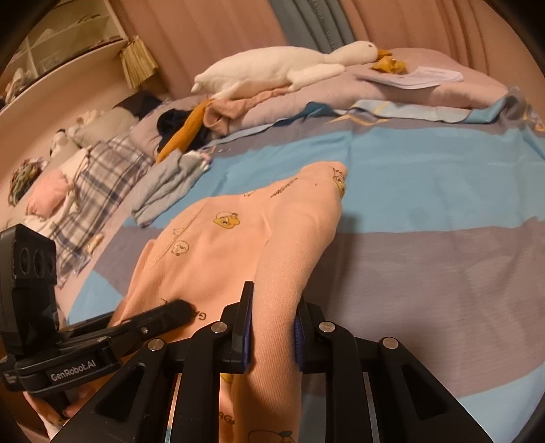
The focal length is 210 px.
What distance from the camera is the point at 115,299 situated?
30.7cm

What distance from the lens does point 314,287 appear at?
19.3cm

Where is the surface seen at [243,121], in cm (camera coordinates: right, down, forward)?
(-8.9, -35.9, 59.4)

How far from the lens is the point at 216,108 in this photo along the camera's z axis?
0.55m

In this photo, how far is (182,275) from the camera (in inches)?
5.71

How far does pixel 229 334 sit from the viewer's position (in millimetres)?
76

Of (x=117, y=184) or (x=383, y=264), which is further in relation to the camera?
(x=117, y=184)

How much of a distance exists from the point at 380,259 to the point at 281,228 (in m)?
0.12

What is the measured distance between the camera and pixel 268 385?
70 mm

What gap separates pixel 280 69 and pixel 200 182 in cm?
50.1

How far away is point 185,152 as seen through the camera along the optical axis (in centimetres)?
66.0

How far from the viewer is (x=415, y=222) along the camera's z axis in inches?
7.57

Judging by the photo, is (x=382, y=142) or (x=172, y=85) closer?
(x=382, y=142)

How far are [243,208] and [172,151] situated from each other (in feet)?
1.68

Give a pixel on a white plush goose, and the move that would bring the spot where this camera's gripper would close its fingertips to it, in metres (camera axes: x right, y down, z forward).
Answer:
[283,68], offset (0.038, -0.617, 0.438)

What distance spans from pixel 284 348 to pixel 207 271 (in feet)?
0.29

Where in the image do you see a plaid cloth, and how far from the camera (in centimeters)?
[99,177], 66.8 centimeters

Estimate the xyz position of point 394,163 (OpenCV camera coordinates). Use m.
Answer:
(0.182, -0.105, 0.262)

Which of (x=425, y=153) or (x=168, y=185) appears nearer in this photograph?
(x=425, y=153)
